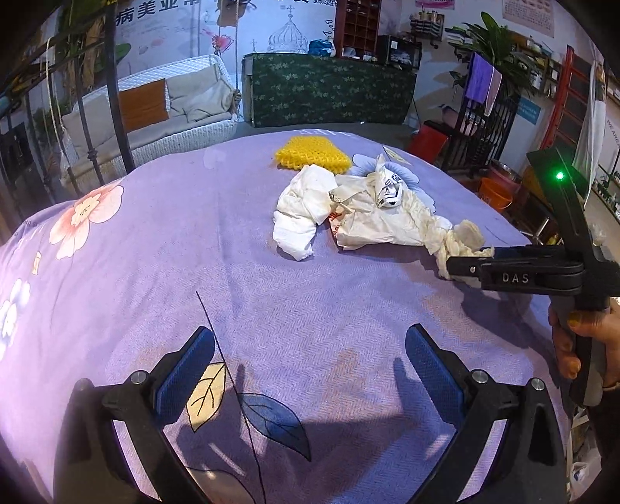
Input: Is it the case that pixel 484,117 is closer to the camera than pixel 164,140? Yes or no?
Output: No
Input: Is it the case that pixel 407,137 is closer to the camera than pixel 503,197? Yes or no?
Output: No
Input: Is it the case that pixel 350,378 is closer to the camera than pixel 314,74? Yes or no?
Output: Yes
